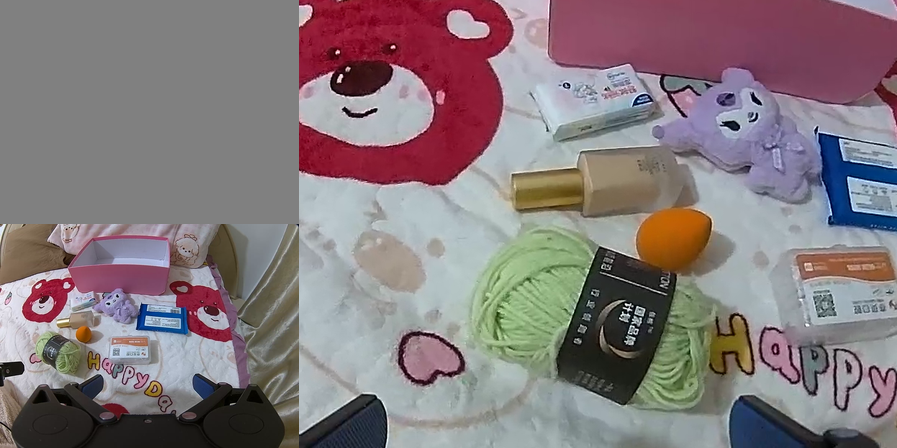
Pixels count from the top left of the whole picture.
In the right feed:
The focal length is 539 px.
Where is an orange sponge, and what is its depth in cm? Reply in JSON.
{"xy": [673, 233], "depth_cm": 30.9}
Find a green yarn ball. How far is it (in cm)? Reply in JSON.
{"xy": [598, 321], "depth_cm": 25.4}
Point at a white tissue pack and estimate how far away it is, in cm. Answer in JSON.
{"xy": [593, 99], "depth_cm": 37.7}
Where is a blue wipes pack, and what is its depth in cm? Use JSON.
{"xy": [886, 187], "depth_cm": 35.9}
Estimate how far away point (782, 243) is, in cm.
35.4
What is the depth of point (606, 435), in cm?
29.0
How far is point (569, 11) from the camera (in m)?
0.355
